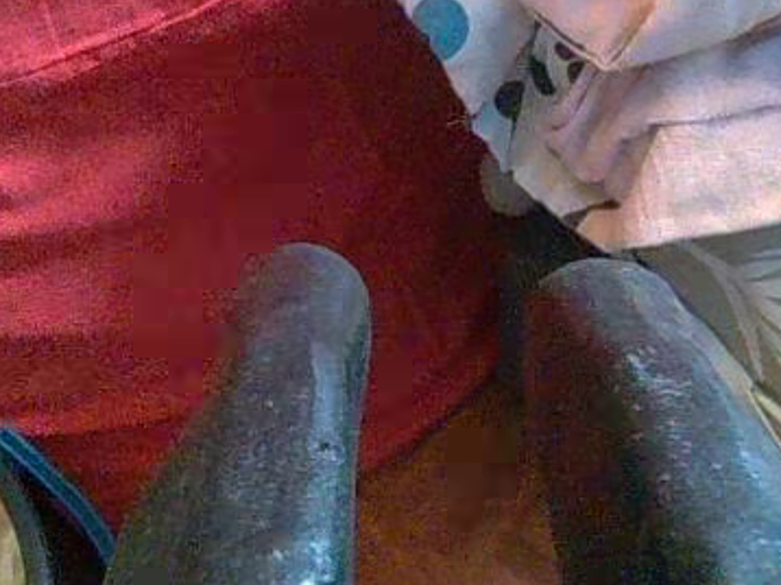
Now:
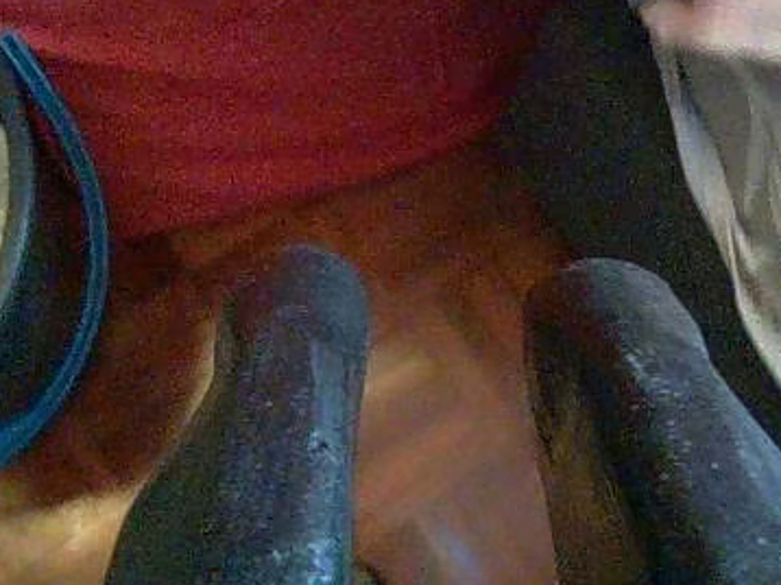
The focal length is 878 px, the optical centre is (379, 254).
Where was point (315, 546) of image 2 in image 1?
on the gripper
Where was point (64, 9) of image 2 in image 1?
[50, 389]
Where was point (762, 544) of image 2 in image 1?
on the gripper
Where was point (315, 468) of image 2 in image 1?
on the gripper
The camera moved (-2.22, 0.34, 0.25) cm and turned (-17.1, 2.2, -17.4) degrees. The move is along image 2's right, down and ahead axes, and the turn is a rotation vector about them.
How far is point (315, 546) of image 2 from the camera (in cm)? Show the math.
Same point in image 1: it moves with the camera, so can't triangulate
Estimated depth ~ 5.9 cm
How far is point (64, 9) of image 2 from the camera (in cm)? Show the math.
Same point in image 1: (50, 389)
Lens distortion: small
Corrected for the turn = (50, 389) rotated by (17.1, -2.2, 17.4) degrees = (20, 15)
Disparity in x = 20 - 64 = -44 px
Pixels from centre = 20 - 379 = -359 px
Depth = (focal length * move right - pixels from centre * move ahead) / disparity = (878 * (-2.22) - (-359) * 0.25) / (-44) = (-1949.16 - (-89.75)) / (-44) = -1859.41 / (-44) = 42.3 cm
